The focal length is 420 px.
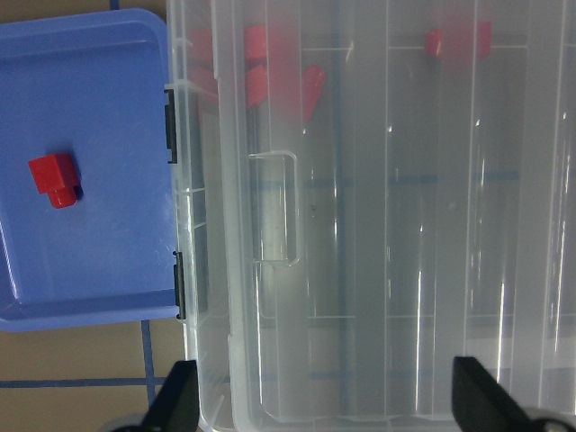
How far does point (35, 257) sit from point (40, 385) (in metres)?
0.16

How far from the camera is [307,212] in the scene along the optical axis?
467 mm

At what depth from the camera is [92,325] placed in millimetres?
463

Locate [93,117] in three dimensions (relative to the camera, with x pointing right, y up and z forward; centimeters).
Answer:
(-21.7, 11.0, 45.8)

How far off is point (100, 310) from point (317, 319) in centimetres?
24.5

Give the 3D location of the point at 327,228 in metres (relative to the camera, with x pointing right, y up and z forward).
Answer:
(0.041, -0.012, 0.469)

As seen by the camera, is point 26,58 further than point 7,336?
No

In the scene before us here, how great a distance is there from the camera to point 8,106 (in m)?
0.46

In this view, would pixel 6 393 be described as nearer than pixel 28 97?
No

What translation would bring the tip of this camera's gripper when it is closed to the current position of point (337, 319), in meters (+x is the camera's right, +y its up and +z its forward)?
(0.043, -0.061, 0.324)

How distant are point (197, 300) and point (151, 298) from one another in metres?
0.18

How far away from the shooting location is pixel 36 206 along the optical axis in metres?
0.47

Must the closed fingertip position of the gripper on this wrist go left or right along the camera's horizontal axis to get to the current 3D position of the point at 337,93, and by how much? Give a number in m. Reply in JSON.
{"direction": "right", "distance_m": 0.037}

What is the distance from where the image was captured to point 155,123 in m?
0.46

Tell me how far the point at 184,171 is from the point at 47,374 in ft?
1.22

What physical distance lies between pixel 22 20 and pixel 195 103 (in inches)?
11.33

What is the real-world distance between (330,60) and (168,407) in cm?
39.9

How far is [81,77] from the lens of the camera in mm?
452

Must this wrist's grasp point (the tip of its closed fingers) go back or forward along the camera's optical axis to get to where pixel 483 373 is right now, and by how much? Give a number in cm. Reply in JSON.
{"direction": "back", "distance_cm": 3.0}

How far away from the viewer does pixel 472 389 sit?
128 mm

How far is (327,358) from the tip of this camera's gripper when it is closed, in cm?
34.9

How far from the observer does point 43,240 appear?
478 millimetres

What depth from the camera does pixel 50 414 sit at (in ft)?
1.67

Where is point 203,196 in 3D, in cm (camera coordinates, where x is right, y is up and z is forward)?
(-6.8, 1.6, 32.6)
